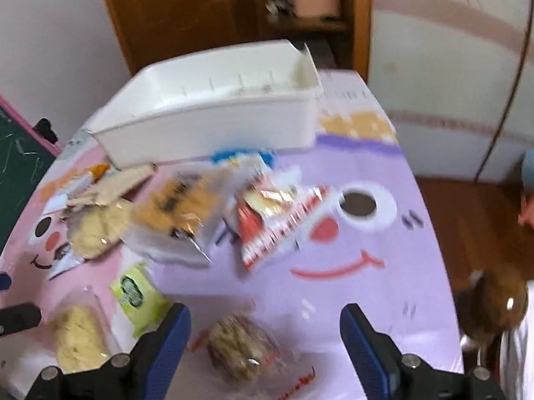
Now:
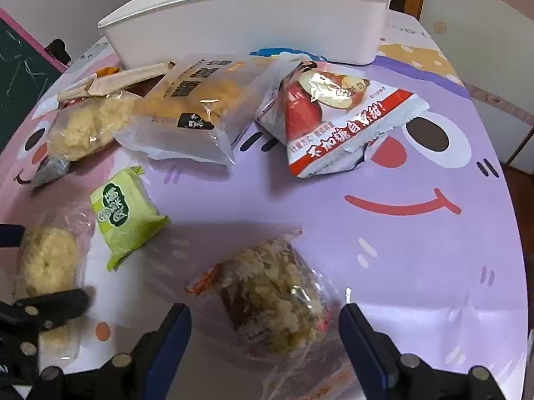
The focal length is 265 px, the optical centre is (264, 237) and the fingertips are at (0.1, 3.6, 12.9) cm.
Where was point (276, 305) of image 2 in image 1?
[230, 354]
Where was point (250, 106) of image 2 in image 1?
[218, 209]
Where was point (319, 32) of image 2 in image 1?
[266, 129]
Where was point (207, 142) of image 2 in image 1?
[191, 246]
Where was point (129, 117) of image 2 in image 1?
[129, 222]
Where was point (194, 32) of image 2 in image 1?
[168, 138]
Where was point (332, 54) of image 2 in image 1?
[280, 144]
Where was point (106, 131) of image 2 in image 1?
[113, 233]
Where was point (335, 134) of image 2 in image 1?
[273, 237]
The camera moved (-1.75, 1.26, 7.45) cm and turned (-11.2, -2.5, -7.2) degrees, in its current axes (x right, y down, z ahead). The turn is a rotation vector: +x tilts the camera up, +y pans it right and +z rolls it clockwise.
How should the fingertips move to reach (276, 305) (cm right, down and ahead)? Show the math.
In image 1: (230, 354)
Lens distortion: too large to triangulate
Depth ≈ 10.1 cm
Right of the camera = (x - centre x) × depth / focal length = (276 - 264) × 10.1 / 265 = 0.5 cm
Down from the camera = (y - centre y) × depth / focal length = (305 - 237) × 10.1 / 265 = 2.6 cm
Offset = (right, down, depth) - fingertips = (0.5, 2.6, 10.1) - (0.1, 3.6, 12.9) = (0.4, -1.0, -2.8) cm
Between the fingers? maybe
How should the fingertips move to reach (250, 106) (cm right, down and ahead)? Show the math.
In image 1: (218, 209)
Lens distortion: too large to triangulate
Depth ≈ 15.6 cm
Right of the camera ≈ -0.9 cm
Down from the camera ≈ -8.5 cm
Offset = (right, down, depth) - fingertips = (-0.9, -8.5, 15.6) - (0.1, 3.6, 12.9) = (-1.0, -12.1, 2.7) cm
Between the fingers? no
